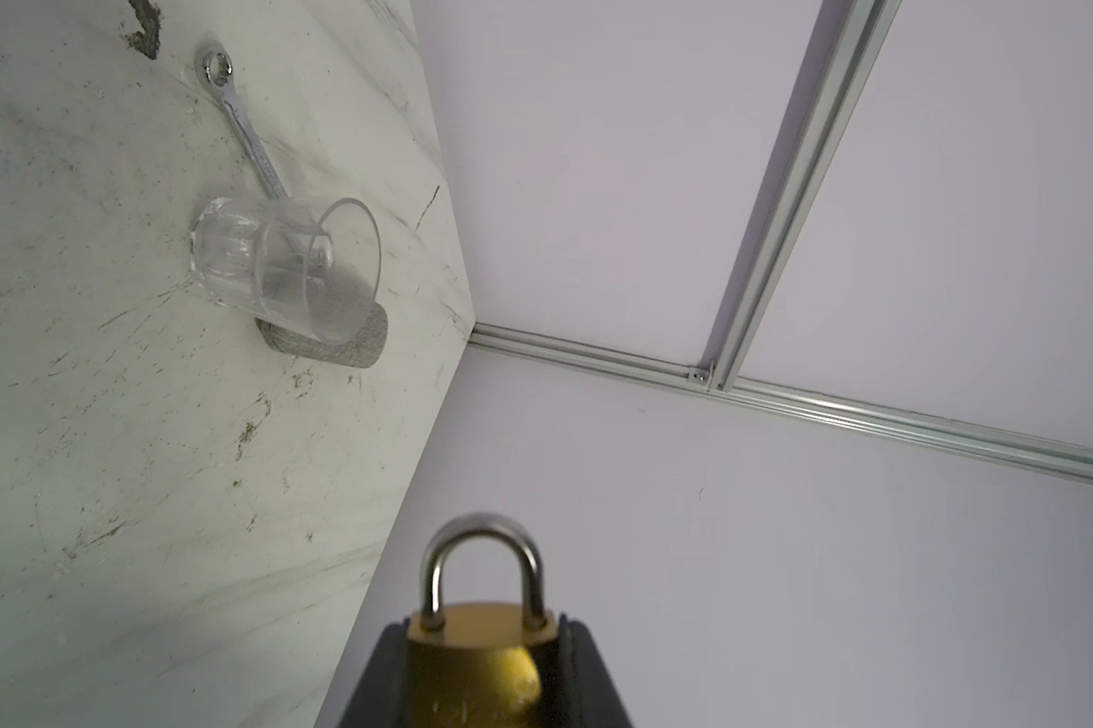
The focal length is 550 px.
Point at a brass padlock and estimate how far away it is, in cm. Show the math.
Location: (482, 647)
Opposite edges: (409, 650), (555, 650)
Span in pixels = 555 - 409 = 146 px
Real span: about 2.2 cm
Distance from the camera = focal length * real span / span in pixels = 550 * 2.2 / 146 = 8.3 cm
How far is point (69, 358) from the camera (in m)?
0.274
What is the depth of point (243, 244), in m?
0.315
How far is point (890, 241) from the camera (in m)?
0.555
